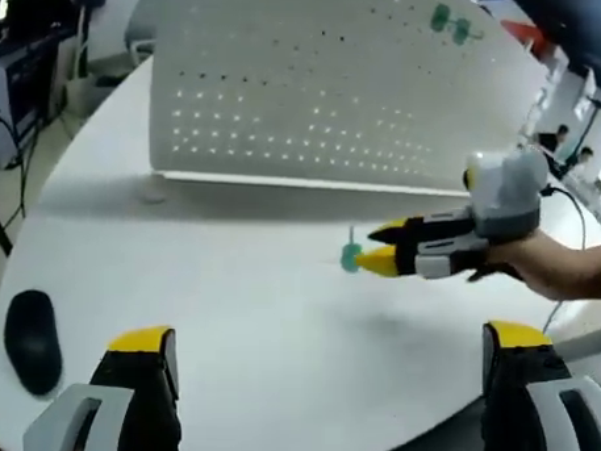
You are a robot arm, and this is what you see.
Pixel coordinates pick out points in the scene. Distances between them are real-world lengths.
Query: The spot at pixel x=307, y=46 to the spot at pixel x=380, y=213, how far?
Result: Approximately 28.0 cm.
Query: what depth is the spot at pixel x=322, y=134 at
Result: Its depth is about 38.2 cm.
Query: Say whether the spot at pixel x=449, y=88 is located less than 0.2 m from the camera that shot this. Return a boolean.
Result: false
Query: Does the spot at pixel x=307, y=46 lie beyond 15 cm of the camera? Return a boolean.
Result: true
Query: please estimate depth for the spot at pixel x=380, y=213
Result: The spot at pixel x=380, y=213 sits about 44.3 cm away.
